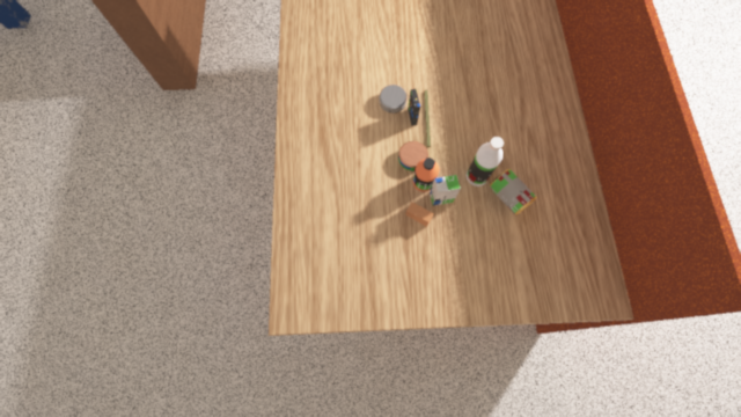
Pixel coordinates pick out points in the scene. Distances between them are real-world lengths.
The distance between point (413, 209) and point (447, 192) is 10.2cm.
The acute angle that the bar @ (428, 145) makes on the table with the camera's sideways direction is 90 degrees.
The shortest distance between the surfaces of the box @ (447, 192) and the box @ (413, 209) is 3.3cm.
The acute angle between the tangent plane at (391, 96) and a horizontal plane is 0 degrees.
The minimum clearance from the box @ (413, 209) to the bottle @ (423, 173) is 5.5cm.
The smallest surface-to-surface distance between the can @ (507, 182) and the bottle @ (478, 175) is 1.5cm.
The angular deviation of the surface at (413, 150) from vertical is 90 degrees.
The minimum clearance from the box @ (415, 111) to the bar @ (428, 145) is 2.8cm.
